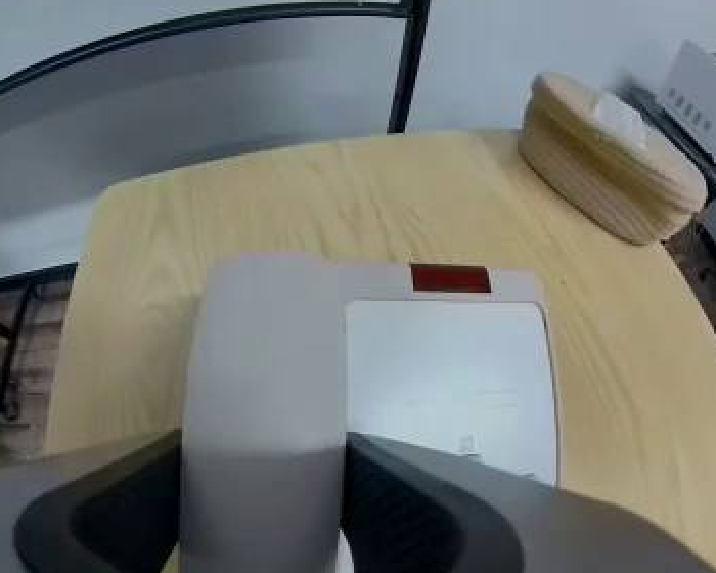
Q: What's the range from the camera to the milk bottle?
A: I can't see the milk bottle here.
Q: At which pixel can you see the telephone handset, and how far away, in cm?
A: column 260, row 391, 8.3 cm
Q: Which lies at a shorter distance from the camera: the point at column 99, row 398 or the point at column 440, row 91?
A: That's the point at column 99, row 398.
